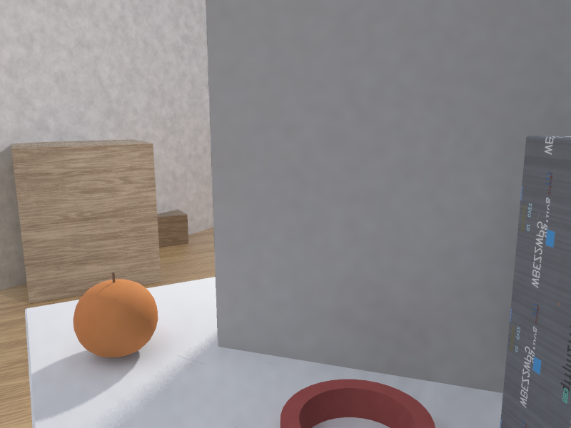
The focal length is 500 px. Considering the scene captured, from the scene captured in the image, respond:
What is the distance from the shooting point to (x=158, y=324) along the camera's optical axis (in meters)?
0.534

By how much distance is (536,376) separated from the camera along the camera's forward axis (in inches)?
10.66

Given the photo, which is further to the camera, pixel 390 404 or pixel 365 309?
pixel 365 309

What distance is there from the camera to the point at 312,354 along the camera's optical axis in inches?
17.75

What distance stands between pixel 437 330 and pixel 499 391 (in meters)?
0.068

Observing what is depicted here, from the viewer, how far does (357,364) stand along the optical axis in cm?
43.8

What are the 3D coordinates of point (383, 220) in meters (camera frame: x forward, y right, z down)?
(0.406, 0.080, 0.006)

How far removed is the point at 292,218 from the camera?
43.2 centimetres

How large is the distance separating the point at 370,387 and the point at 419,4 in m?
0.285

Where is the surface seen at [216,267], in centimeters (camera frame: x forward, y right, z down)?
(46.7, -6.5, 5.1)

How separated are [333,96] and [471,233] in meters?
0.153

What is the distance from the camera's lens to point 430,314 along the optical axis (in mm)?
408

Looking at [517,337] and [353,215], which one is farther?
[353,215]

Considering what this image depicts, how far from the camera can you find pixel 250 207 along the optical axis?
17.46 inches

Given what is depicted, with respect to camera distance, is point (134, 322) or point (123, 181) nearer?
point (134, 322)

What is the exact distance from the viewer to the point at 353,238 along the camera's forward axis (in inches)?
16.43

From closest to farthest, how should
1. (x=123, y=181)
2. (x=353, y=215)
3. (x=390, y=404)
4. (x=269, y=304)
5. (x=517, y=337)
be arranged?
(x=517, y=337) < (x=390, y=404) < (x=353, y=215) < (x=269, y=304) < (x=123, y=181)

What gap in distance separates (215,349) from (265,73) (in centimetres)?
26.1

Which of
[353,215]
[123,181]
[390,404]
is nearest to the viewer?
[390,404]

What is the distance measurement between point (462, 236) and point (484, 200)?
1.26 inches

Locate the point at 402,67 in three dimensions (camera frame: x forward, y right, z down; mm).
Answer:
(379, 89, -112)

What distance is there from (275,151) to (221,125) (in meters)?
0.055

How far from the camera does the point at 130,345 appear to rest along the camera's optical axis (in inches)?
17.46
